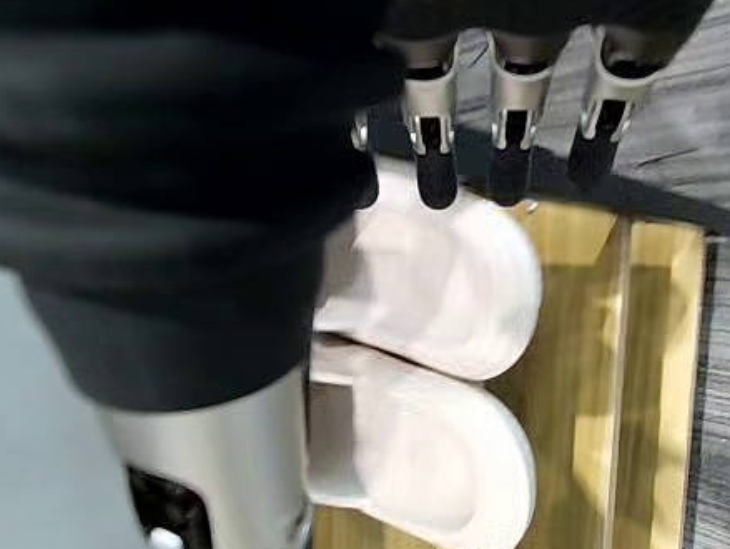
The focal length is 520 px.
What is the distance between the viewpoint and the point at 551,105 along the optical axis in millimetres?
730

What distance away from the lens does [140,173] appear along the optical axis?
0.05m

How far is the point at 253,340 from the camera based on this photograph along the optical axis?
0.06 metres

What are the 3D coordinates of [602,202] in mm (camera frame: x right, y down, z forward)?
(148, -45, 317)

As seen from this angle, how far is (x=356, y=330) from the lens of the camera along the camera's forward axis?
0.32 m

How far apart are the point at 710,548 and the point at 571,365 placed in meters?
0.38

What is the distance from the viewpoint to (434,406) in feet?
0.90

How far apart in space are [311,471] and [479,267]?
0.557 ft

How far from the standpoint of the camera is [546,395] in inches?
16.59

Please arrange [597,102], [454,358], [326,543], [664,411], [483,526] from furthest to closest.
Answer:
[664,411] > [326,543] > [454,358] > [483,526] > [597,102]

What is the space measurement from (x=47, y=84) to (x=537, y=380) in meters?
0.43

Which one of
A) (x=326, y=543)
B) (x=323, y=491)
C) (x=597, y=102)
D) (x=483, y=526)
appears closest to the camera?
(x=597, y=102)

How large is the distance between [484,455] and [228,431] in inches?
7.99

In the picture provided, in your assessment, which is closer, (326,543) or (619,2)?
(619,2)

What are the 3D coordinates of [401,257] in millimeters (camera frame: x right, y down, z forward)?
(21, -10, 300)

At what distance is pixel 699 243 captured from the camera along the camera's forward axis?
1.675 ft

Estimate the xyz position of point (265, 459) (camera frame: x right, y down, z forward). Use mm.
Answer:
(-12, 23, 65)

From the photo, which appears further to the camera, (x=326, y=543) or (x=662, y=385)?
(x=662, y=385)

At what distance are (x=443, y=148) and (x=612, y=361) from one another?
0.30 m

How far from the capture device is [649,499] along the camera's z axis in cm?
52.9

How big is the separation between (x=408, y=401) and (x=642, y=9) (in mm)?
243

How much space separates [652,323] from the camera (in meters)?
0.53

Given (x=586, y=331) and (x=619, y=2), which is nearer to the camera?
(x=619, y=2)
